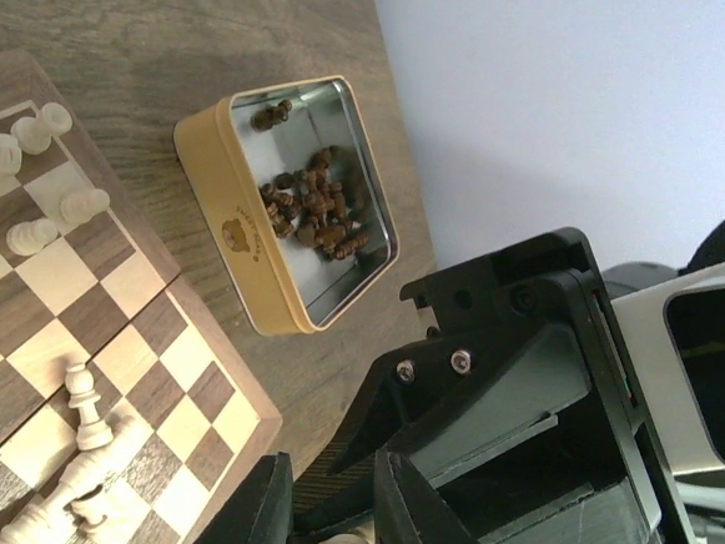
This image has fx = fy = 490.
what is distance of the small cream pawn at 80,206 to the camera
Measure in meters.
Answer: around 0.246 meters
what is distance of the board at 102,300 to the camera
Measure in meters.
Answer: around 0.268 meters
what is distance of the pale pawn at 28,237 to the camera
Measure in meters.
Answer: around 0.224 meters
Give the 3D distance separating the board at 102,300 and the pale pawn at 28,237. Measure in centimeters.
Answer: around 5.4 centimeters
